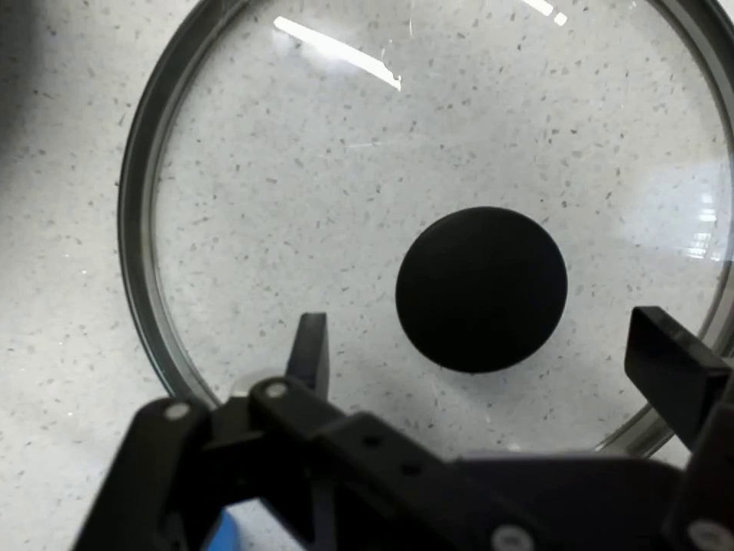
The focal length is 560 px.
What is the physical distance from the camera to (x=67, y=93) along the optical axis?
0.742ft

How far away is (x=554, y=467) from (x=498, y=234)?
10.0cm

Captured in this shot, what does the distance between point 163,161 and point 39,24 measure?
0.068 m

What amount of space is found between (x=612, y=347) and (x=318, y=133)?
6.71 inches

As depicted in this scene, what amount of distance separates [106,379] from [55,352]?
0.025 meters

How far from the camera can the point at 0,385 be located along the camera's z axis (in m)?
0.260

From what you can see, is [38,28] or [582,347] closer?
[38,28]

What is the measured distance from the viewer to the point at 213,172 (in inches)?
9.32

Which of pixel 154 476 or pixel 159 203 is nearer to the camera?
pixel 154 476

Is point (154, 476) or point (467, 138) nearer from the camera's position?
point (154, 476)

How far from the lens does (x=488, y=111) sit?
0.234 metres

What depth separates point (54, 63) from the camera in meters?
0.223

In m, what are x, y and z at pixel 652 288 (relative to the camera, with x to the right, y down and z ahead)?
(0.133, 0.006, 0.259)

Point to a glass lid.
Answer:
(308,199)

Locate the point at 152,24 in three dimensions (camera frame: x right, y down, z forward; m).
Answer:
(-0.085, -0.099, 0.220)

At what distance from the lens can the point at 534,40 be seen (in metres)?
0.226

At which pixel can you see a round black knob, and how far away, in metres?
[482,289], 0.184 metres

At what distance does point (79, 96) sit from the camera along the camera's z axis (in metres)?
0.227

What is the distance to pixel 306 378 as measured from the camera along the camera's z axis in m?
0.124
